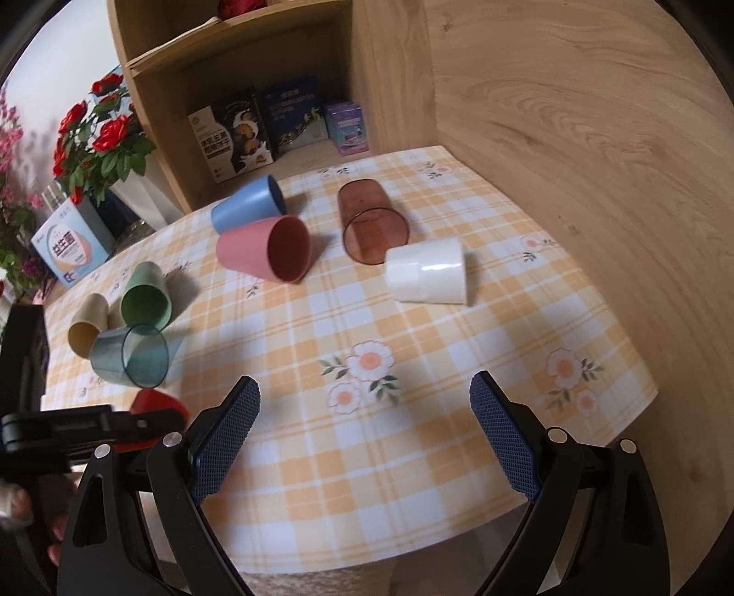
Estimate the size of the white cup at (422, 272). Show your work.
Actual span ≈ 6.7 cm
Endpoints: (385, 275), (465, 270)
Span in the image = √((465 - 385)² + (275 - 270)²) = 80 px
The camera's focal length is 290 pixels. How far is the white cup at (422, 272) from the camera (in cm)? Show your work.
Depth = focal length · actual span / span in the image = 290 · 6.7 / 80 = 24.3 cm
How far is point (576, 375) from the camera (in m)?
0.188
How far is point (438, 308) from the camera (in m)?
0.258
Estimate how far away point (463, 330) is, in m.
0.239
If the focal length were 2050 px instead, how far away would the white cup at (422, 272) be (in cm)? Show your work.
Depth = focal length · actual span / span in the image = 2050 · 6.7 / 80 = 171.7 cm
